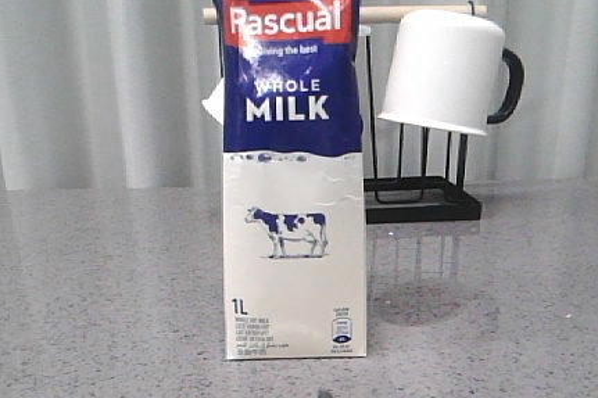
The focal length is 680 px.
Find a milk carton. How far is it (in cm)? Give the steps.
Pixel: (293, 193)
Opposite edges: (223, 180), (363, 176)
Size in the image = √((363 − 223)² + (180 − 176)²) = 140 px
Actual size ≈ 6.5 cm
Depth = focal length × actual size / size in the image = 680 × 6.5 / 140 = 31.6 cm
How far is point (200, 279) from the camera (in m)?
0.48
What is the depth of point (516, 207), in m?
0.66
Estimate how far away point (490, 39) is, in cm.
53.9
